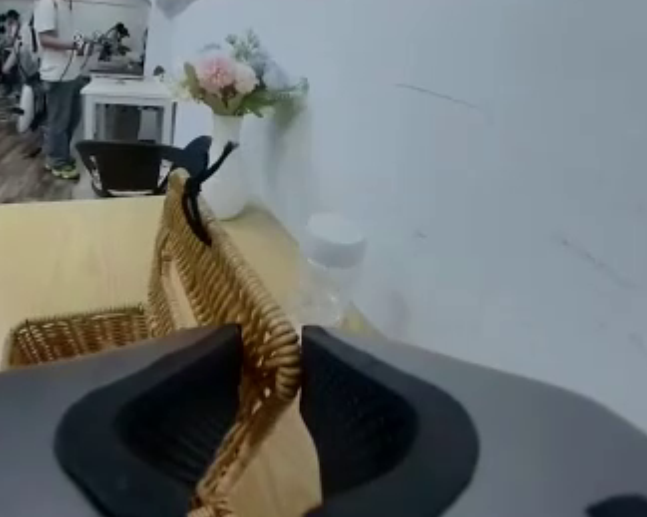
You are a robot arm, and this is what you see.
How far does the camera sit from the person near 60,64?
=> About 47.7 in.
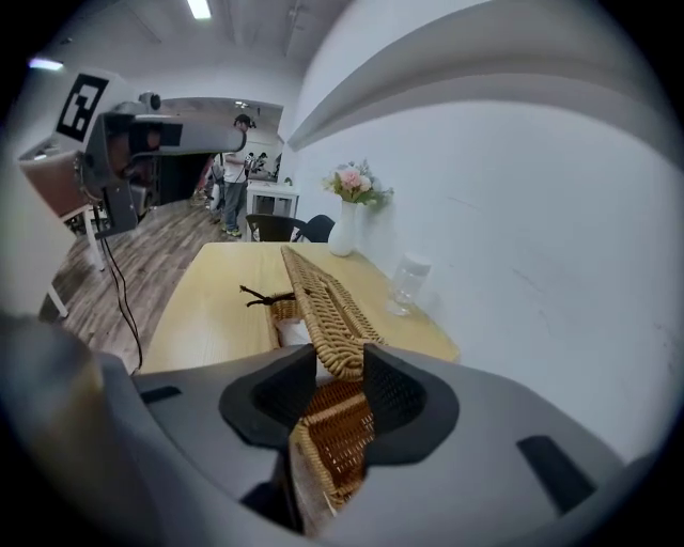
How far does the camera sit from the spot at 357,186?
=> About 17.9 in.
